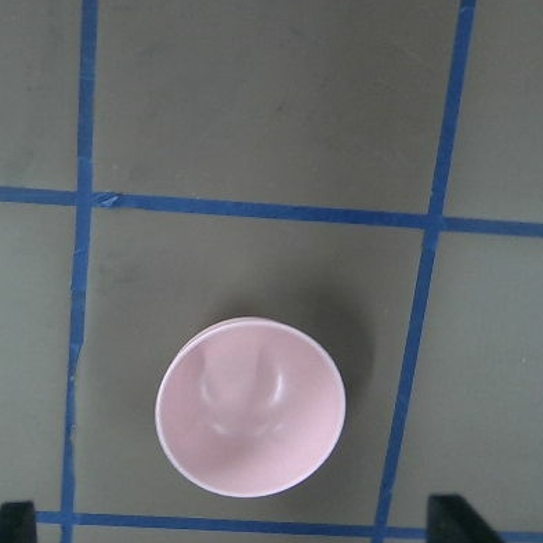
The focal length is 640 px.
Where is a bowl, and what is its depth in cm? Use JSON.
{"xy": [252, 395], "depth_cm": 45.6}
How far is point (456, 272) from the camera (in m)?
0.439
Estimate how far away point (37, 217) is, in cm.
42.2
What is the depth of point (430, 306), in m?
0.445
